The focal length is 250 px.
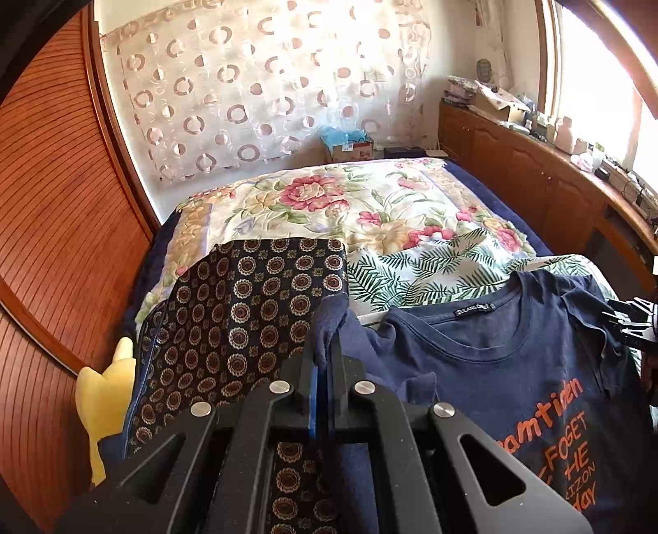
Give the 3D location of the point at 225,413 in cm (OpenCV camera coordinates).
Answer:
(-3.0, 4.1, 6.5)

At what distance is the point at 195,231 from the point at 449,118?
188.3 cm

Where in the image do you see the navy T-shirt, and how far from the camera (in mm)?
(506,370), 201 mm

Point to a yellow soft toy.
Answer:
[103, 398]

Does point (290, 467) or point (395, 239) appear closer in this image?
point (290, 467)

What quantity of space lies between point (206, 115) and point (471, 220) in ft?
5.534

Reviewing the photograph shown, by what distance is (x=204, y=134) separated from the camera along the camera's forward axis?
1.430m

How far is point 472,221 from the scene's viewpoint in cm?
79.7

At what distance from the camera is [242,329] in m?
0.175

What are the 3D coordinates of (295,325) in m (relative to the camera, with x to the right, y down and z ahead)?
(-0.018, 0.033, 0.170)

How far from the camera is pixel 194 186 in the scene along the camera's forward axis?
1.687 metres

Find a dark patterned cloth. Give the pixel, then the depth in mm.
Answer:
(246, 321), 179 mm

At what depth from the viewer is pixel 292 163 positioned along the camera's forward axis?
1741mm

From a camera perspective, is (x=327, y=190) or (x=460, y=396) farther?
(x=327, y=190)

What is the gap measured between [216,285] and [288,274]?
6.2 cm

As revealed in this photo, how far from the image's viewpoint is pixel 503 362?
0.208 metres

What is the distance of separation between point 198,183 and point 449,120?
1.981 meters

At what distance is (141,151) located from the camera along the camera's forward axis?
134.8 cm

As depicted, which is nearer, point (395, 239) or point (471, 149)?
point (395, 239)

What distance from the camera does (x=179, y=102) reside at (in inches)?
47.36
